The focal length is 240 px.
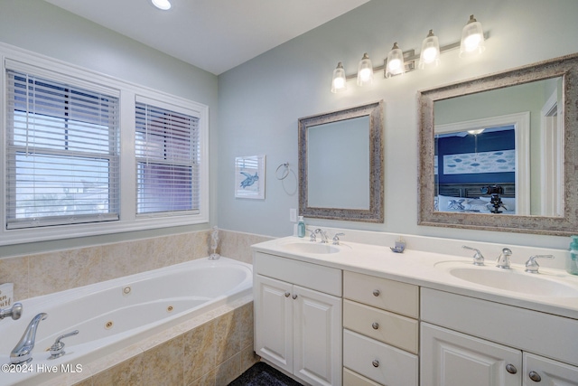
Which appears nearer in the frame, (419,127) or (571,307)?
(571,307)

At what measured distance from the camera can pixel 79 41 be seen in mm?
1919

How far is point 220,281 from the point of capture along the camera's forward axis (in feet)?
8.20

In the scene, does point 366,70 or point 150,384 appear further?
point 366,70

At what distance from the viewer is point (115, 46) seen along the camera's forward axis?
210 centimetres

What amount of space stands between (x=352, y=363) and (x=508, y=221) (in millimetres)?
1139

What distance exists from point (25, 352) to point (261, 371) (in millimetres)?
1325

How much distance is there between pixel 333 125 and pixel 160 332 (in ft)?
6.06

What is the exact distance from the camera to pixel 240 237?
2617 millimetres

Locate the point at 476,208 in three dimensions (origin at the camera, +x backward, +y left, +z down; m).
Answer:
(-1.41, -1.09, 0.09)

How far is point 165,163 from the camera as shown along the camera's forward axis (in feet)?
8.18

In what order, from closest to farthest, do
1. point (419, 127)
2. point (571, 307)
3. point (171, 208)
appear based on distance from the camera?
point (571, 307), point (419, 127), point (171, 208)

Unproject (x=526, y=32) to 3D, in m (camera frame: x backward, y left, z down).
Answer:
(-1.27, -1.25, -0.85)

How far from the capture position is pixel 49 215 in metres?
1.80

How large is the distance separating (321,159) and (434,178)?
846mm

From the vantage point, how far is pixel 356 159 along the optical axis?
1.85 metres

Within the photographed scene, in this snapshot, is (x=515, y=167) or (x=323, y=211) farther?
(x=323, y=211)

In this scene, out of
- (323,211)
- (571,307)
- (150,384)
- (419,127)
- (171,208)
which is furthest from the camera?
(171,208)

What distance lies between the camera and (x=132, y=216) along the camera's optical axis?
7.27 ft

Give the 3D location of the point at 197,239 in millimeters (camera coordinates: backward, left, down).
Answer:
(-2697, 1021, 513)

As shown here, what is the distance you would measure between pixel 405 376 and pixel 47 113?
111 inches

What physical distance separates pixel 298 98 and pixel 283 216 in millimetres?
1078

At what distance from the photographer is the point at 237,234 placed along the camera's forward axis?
2.65 meters
